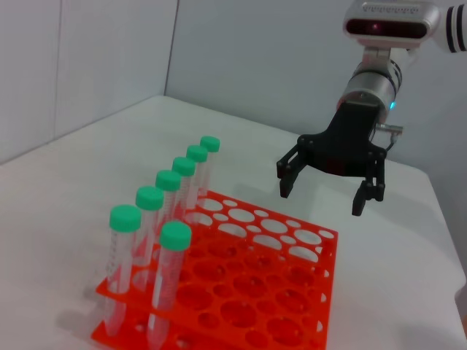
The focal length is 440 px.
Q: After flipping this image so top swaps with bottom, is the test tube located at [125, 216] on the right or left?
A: Left.
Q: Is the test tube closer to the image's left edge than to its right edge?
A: Yes.
